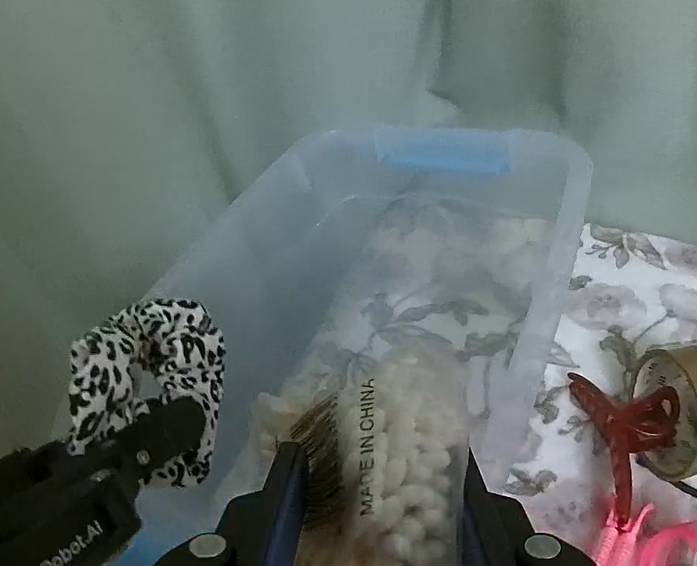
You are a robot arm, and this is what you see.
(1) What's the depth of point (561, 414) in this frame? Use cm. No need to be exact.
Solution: Somewhere near 31 centimeters.
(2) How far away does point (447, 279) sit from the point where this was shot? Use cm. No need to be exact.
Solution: Approximately 43 centimeters.
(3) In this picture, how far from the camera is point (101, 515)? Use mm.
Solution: Around 101 millimeters.
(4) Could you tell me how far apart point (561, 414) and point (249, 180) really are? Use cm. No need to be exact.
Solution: Best guess: 34 centimeters.
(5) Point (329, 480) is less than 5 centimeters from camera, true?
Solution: No.
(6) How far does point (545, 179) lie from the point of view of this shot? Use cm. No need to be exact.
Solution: It's about 28 centimeters away.
